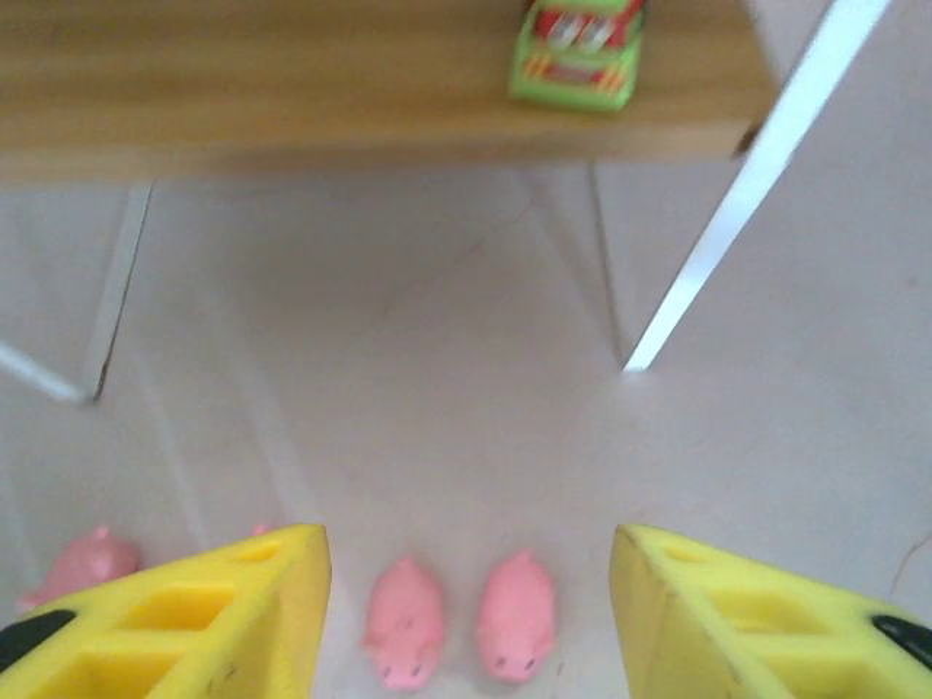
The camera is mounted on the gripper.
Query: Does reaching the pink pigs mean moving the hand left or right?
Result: left
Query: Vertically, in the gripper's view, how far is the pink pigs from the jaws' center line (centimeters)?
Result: 12.3 cm down
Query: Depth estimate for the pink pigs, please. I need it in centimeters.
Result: 22.4 cm
